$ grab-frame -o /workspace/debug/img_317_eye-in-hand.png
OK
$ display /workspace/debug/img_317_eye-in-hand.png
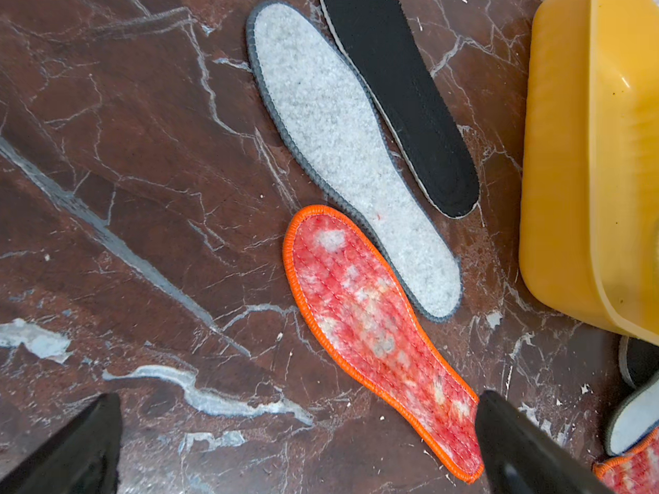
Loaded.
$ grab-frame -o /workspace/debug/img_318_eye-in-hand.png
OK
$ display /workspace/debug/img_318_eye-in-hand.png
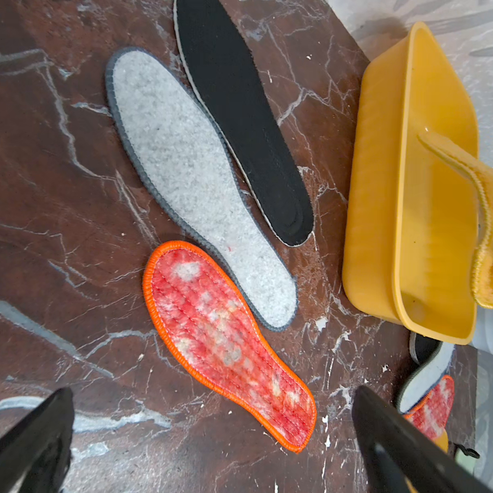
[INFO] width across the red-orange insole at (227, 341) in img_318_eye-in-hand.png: 2.8 in
